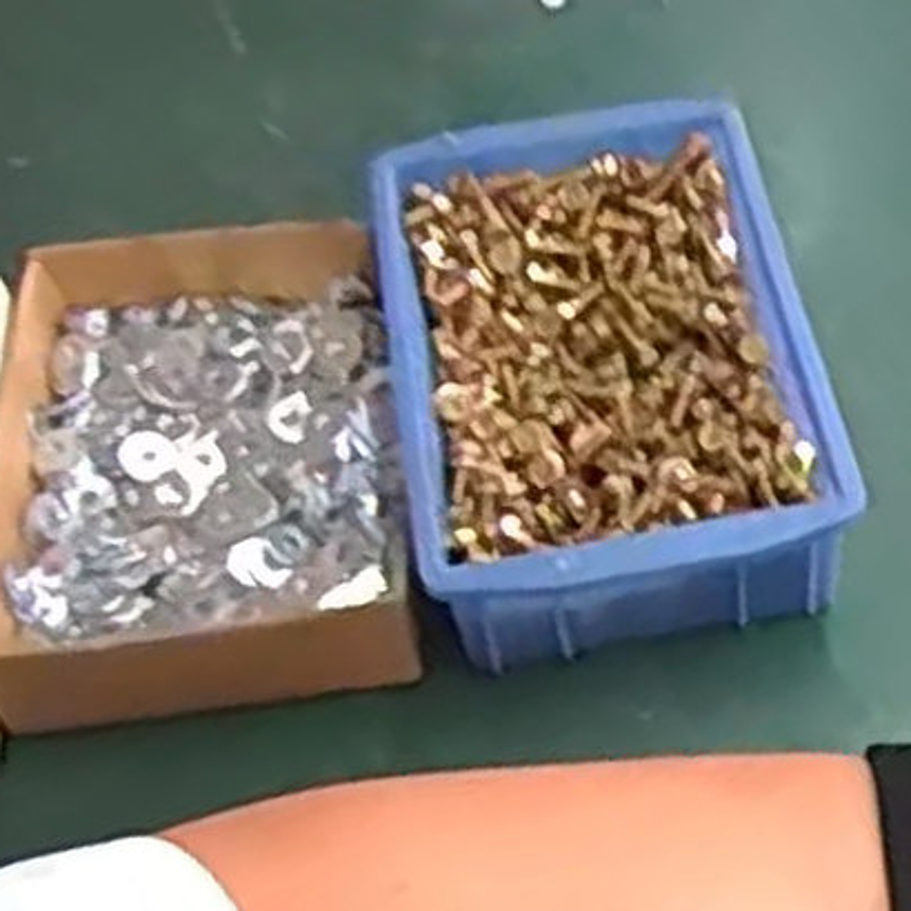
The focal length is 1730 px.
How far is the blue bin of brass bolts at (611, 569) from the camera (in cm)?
59.0
